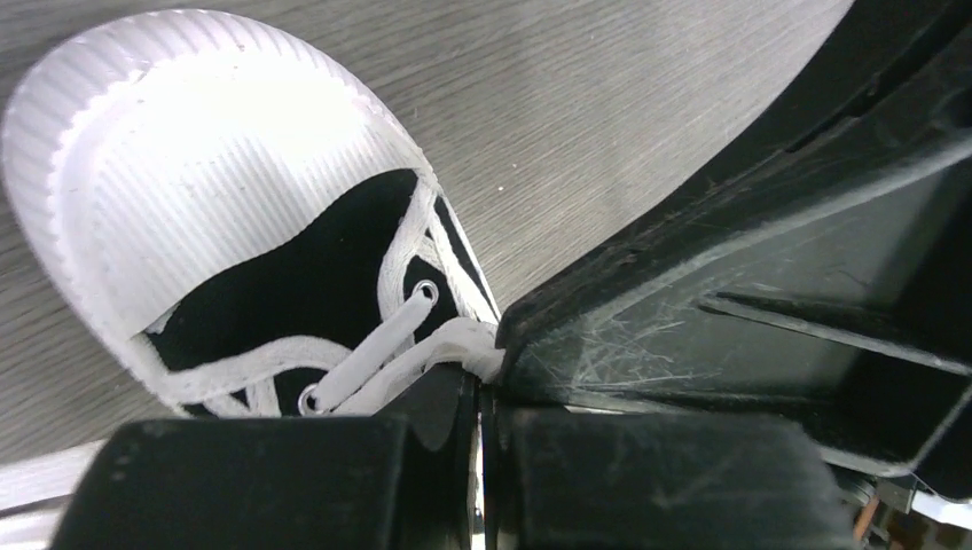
- Treating the picture as a map oriented with south at the top, which is further south: the shoe or the white ribbed sole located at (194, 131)?
= the white ribbed sole
- Scanning the photo bottom row first and moving up, which gets encountered earlier, the shoe or the white ribbed sole?
= the shoe
- Suppose two grippers wait at opposite side edges of the image. Which one, right or left, has the shorter reach to the shoe?
= left
- If this photo were cut into a left photo and a right photo, which one, right or left, would the white ribbed sole mostly fit into?
= left
- Which way does the shoe travel if it's shoved outward, away from the photo's middle, right or left?
= left
- Which direction, right or left, do you sweep the white ribbed sole to get it farther from the gripper, as the camera sees it?
= left
